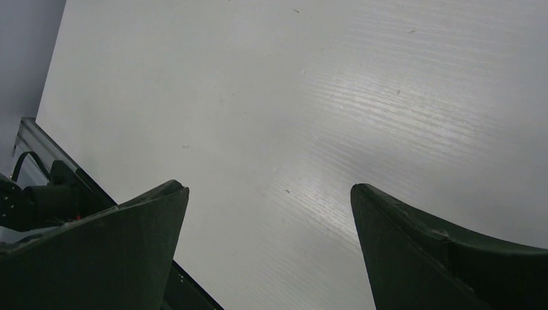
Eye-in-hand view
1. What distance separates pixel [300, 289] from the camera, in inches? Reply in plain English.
In this image, the depth of pixel [300, 289] is roughly 9.9 in.
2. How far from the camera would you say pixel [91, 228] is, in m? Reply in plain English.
The camera is separated from pixel [91, 228] by 0.083 m.
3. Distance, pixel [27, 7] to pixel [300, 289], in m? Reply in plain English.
From pixel [27, 7] to pixel [300, 289] it is 0.679 m.
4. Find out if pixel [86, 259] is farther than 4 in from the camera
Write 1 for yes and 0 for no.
0
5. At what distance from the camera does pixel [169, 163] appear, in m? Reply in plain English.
From where the picture was taken, pixel [169, 163] is about 0.351 m away.
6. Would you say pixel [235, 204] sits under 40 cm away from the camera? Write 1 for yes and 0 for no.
1
